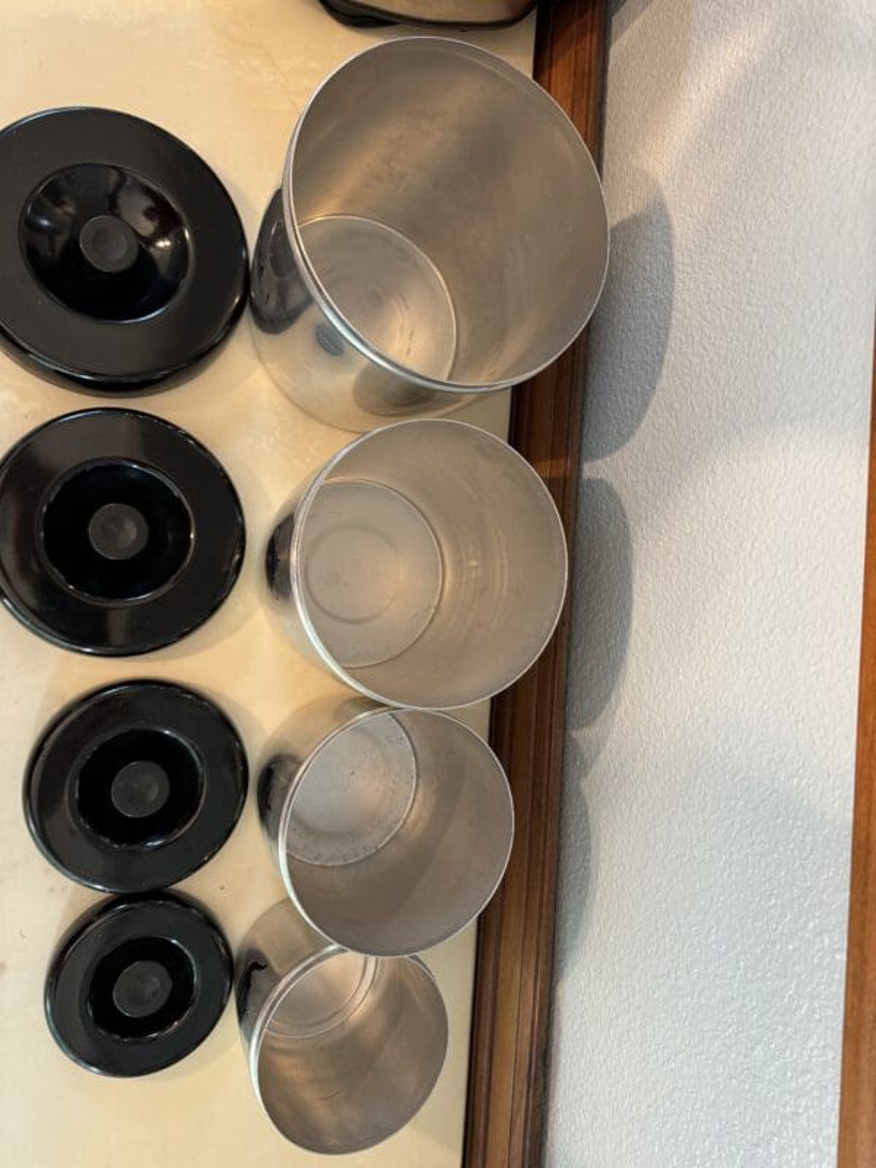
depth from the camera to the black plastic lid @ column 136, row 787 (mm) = 782
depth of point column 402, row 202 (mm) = 851
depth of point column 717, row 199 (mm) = 747
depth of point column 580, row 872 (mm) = 839
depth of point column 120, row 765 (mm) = 790
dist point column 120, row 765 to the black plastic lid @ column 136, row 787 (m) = 0.017
